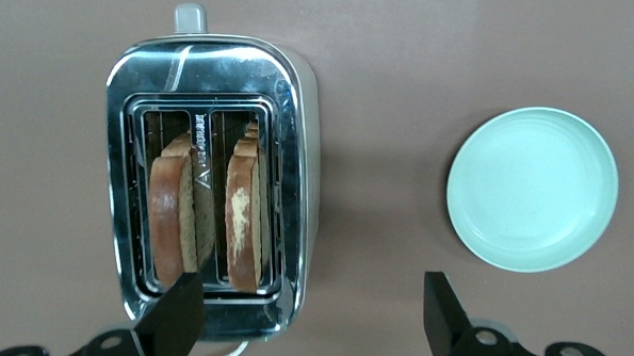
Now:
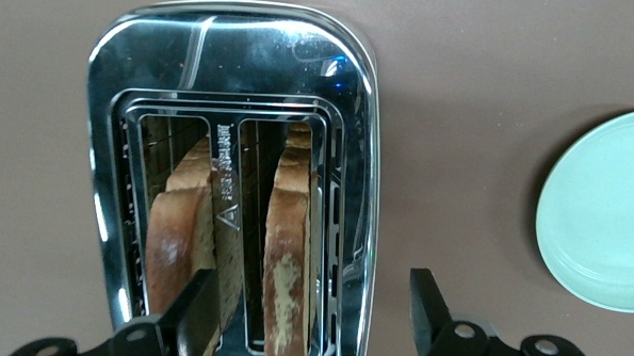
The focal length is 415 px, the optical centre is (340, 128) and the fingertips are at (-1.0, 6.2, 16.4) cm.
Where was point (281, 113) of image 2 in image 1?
[238, 105]
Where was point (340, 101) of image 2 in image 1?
[276, 96]
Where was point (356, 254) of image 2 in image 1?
[292, 201]
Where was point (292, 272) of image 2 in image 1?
[244, 199]
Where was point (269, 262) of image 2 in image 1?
[229, 194]
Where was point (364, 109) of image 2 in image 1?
[293, 101]
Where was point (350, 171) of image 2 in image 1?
[284, 142]
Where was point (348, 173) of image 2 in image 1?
[283, 144]
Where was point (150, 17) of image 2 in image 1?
[151, 46]
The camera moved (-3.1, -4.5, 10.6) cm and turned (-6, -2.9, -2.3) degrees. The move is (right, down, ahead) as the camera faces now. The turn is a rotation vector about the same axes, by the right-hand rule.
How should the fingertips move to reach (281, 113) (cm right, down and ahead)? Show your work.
In image 1: (238, 105)
Lens distortion: small
Without the rotation = (238, 105) rotated by (6, 2.9, 2.3) degrees = (261, 58)
Shift in y = 58 − 113 = -55 px
Pixels from centre = 58 − 128 = -70 px
Depth = (focal length × move down − pixels from centre × move ahead) ÷ shift = (415 × (-4.5) − (-70) × 10.6) ÷ (-55) = (-1867.5 − (-742)) ÷ (-55) = -1125.5 ÷ (-55) = 20.5 cm
Right of the camera = (x − centre x) × depth ÷ focal length = (281 − 340) × 20.5 ÷ 415 = -2.9 cm
Down from the camera = (y − centre y) × depth ÷ focal length = (113 − 128) × 20.5 ÷ 415 = -0.7 cm
From the fingertips = (right, down, depth) − fingertips = (-2.9, -0.7, 20.5) − (-1.0, 6.2, 16.4) = (-1.9, -6.9, 4.1) cm
Between the fingers? no
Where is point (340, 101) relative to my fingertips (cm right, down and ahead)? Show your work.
In image 1: (276, 96)
Lens distortion: small
Without the rotation = (276, 96) rotated by (6, 2.9, 2.3) degrees = (299, 50)
Shift in y = 50 − 101 = -51 px
Pixels from centre = 50 − 128 = -78 px
Depth = (focal length × move down − pixels from centre × move ahead) ÷ shift = (415 × (-4.5) − (-78) × 10.6) ÷ (-51) = (-1867.5 − (-826.8)) ÷ (-51) = -1040.7 ÷ (-51) = 20.4 cm
Right of the camera = (x − centre x) × depth ÷ focal length = (340 − 340) × 20.4 ÷ 415 = 0.0 cm
Down from the camera = (y − centre y) × depth ÷ focal length = (101 − 128) × 20.4 ÷ 415 = -1.3 cm
From the fingertips = (right, down, depth) − fingertips = (0.0, -1.3, 20.4) − (-1.0, 6.2, 16.4) = (1.0, -7.5, 4.0) cm
Between the fingers? no
